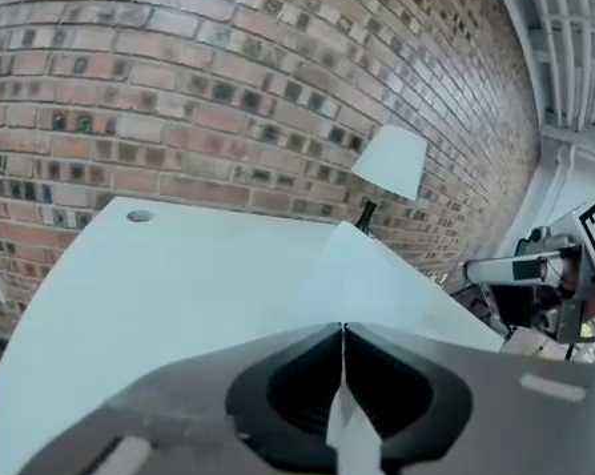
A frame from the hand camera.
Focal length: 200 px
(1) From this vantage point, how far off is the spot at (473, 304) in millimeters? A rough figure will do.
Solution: ~1763 millimeters
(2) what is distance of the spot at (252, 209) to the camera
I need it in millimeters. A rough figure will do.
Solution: ~588 millimeters
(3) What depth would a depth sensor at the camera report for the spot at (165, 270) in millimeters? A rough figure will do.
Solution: ~298 millimeters
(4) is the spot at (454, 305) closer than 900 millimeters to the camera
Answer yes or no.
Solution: yes
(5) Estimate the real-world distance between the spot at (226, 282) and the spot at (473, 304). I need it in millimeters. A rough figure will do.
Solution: ~2677 millimeters
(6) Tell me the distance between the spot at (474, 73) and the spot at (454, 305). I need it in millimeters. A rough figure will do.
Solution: ~1077 millimeters
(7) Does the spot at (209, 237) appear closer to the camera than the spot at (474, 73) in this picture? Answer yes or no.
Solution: yes
